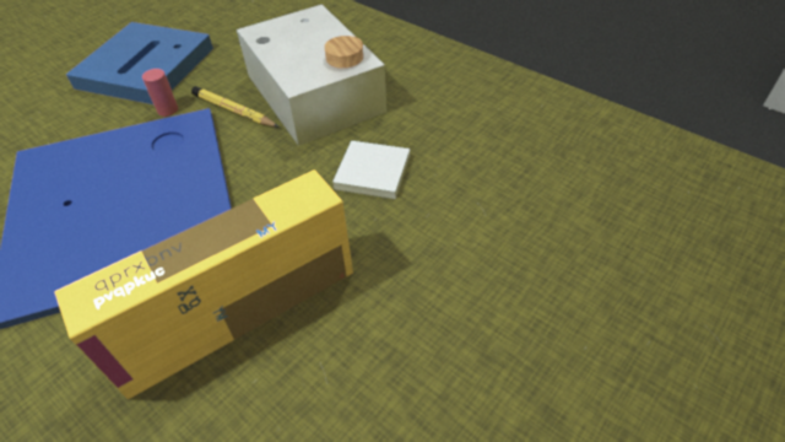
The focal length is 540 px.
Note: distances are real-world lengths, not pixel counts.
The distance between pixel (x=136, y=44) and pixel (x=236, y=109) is 0.18 meters.
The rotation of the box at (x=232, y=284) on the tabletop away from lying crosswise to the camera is 35 degrees.
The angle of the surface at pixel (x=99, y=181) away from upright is 90 degrees.
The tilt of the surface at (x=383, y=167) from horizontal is 0 degrees.
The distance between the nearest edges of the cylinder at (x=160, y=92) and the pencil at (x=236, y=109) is 0.02 meters.
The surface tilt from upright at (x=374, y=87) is 0 degrees.
